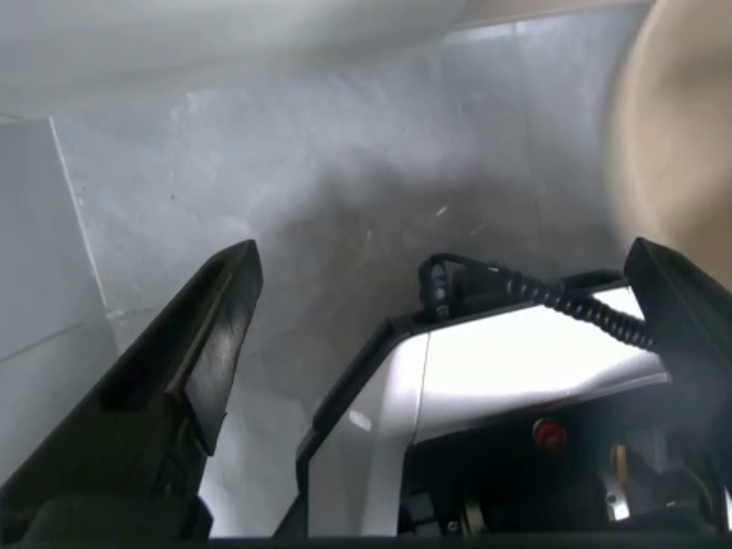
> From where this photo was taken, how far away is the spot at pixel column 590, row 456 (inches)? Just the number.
17.2
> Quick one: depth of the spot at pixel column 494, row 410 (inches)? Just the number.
16.3
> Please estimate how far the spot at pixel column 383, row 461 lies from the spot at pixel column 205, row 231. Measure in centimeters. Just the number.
35.2
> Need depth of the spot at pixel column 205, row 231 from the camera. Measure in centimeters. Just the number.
61.4
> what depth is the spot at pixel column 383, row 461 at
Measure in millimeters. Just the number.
426
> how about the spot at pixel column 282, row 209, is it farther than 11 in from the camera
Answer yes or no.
yes
